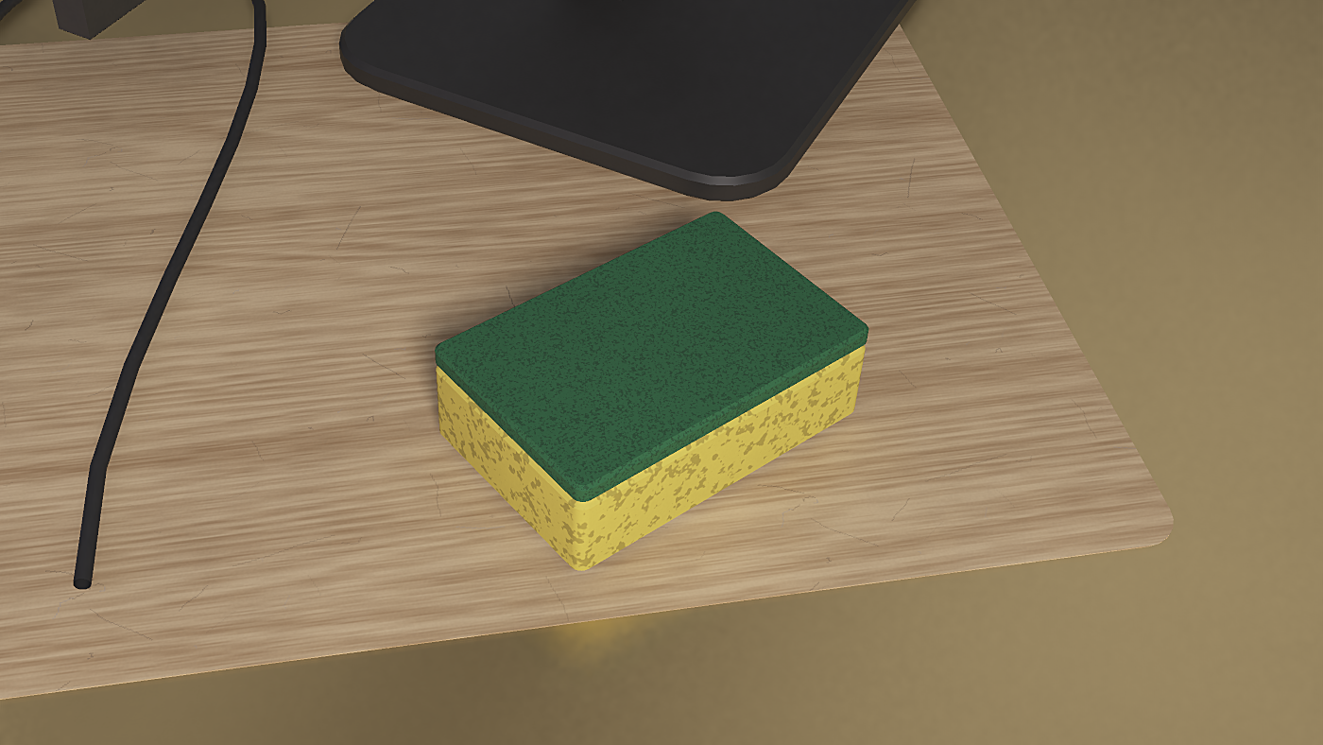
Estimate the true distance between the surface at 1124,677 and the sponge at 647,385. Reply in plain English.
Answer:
Roughly 14.0 centimetres in a straight line.
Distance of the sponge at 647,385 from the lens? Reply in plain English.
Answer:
Approximately 43.7 centimetres.
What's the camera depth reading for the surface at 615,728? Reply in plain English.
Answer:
The surface at 615,728 sits about 40.0 centimetres away.
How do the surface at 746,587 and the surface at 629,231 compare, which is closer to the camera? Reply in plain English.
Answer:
Should be the surface at 746,587.
